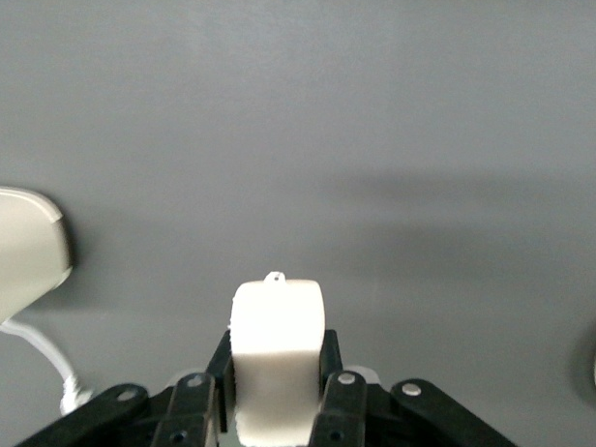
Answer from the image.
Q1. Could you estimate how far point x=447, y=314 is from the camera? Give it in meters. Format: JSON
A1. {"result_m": 0.491}

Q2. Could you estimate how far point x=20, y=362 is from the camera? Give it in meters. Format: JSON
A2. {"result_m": 0.582}

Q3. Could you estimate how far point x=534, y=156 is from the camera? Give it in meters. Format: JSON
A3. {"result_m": 0.412}

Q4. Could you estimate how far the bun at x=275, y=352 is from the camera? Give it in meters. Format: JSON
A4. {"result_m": 0.137}

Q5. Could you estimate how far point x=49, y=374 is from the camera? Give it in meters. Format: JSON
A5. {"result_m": 0.586}

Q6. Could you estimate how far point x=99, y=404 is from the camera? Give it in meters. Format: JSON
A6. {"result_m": 0.108}

